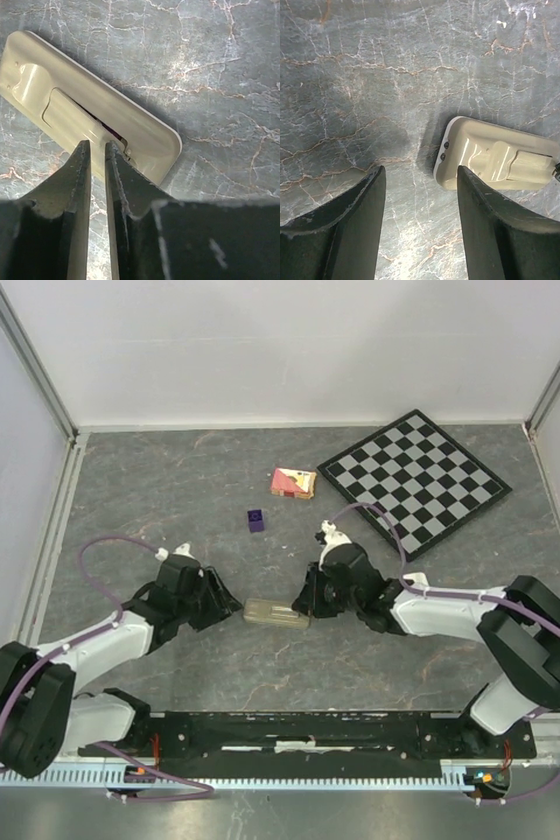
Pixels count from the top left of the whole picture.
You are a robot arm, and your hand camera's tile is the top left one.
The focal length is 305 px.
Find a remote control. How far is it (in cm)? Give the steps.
Pixel: (30, 79)
Edge pixels: (60, 145), (104, 81)
Size in the image = sqrt((104 - 60)^2 + (145 - 81)^2) = 78 px
Actual size: about 4.7 cm
Depth = focal length * actual size / size in the image = 305 * 4.7 / 78 = 18.4 cm
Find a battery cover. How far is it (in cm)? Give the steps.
Pixel: (72, 114)
Edge pixels: (60, 146), (104, 81)
Size in the image = sqrt((104 - 60)^2 + (146 - 81)^2) = 78 px
Actual size: about 4.8 cm
Depth = focal length * actual size / size in the image = 305 * 4.8 / 78 = 18.8 cm
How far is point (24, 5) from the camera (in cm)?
21.0
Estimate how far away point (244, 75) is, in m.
0.143
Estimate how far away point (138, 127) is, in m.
0.155
